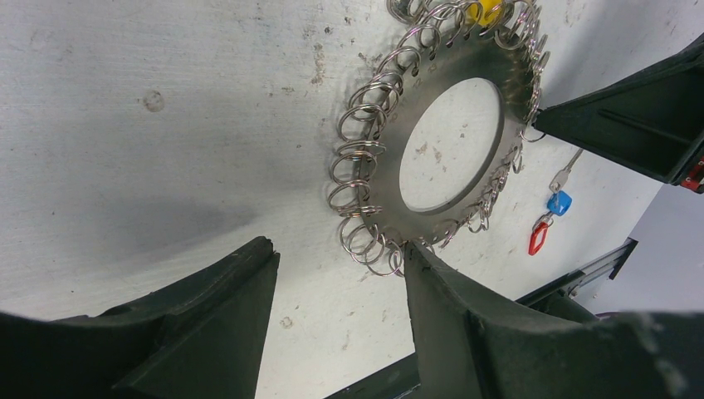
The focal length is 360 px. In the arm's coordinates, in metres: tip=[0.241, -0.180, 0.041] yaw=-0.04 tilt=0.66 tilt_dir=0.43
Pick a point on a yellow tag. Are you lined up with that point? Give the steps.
Yellow tag: at (485, 21)
Going straight down, the gripper lands at: (298, 205)
Gap right in the picture ~ 0.104 m
Gap up in the picture ~ 0.073 m
Picture right, in the arm's axes = (cos(yaw), sin(yaw)) = (cos(-0.04), sin(-0.04)) = (0.999, -0.040)
Picture up, in the arm's axes = (-sin(yaw), cos(yaw)) = (0.040, 0.999)
Move = gap right * picture right + gap up * picture up = 0.104 * (0.999, -0.040) + 0.073 * (0.040, 0.999) = (0.107, 0.069) m
Goal = tip + move = (0.241, -0.180) + (0.107, 0.069) = (0.348, -0.111) m
Distance to move = sqrt(0.107**2 + 0.069**2) = 0.127 m
Lined up (within 0.02 m)? 0.127 >= 0.02, so no
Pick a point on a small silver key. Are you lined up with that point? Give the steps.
Small silver key: at (558, 182)
Going straight down, the gripper lands at: (298, 205)
Gap right in the picture ~ 0.264 m
Gap up in the picture ~ -0.075 m (as if seen from straight overhead; perspective puts the point's pixel above the landing spot)
Picture right, in the arm's axes = (cos(yaw), sin(yaw)) = (cos(-0.04), sin(-0.04)) = (0.999, -0.040)
Picture up, in the arm's axes = (-sin(yaw), cos(yaw)) = (0.040, 0.999)
Move = gap right * picture right + gap up * picture up = 0.264 * (0.999, -0.040) + (-0.075) * (0.040, 0.999) = (0.261, -0.085) m
Goal = tip + move = (0.241, -0.180) + (0.261, -0.085) = (0.502, -0.265) m
Distance to move = sqrt(0.261**2 + (-0.085)**2) = 0.274 m
Lined up (within 0.02 m)? 0.274 >= 0.02, so no
